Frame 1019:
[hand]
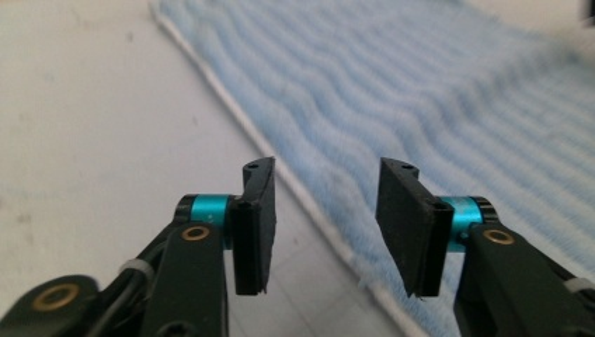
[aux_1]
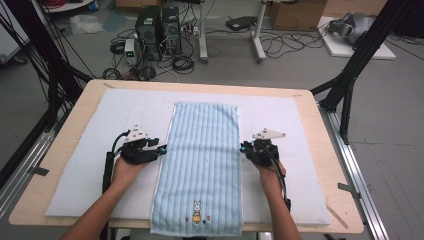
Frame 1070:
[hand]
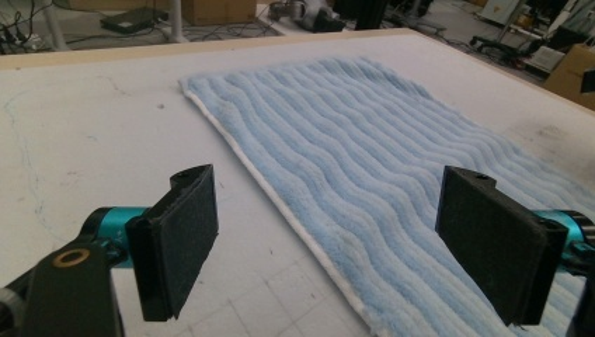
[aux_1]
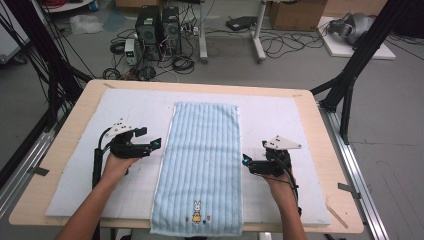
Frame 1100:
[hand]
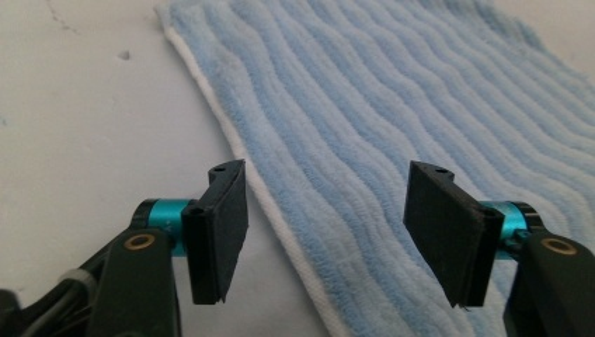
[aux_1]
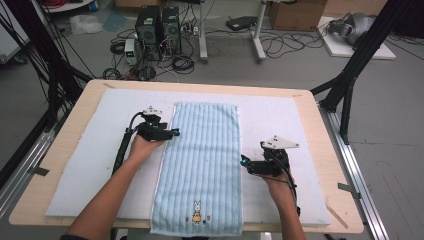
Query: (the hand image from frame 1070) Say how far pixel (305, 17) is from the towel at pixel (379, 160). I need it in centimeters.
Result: Roughly 243 cm.
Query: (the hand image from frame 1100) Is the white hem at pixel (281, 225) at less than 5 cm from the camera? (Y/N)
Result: N
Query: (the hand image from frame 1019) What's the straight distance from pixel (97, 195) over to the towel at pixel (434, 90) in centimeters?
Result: Straight line: 21 cm.
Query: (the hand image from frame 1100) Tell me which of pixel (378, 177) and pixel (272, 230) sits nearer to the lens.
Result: Pixel (272, 230), it seems.
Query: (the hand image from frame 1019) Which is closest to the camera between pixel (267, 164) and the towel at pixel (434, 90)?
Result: Pixel (267, 164).
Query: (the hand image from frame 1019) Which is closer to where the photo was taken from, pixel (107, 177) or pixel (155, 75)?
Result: Pixel (107, 177) is closer.
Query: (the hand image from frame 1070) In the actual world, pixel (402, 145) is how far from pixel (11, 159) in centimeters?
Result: Approximately 28 cm.
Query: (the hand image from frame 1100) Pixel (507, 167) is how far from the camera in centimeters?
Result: Close to 16 cm.
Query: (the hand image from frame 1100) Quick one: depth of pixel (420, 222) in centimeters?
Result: Depth: 9 cm.
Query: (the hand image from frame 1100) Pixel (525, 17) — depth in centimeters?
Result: I'd say 27 cm.
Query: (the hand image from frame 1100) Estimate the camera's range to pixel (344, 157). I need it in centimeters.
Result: Looks like 15 cm.
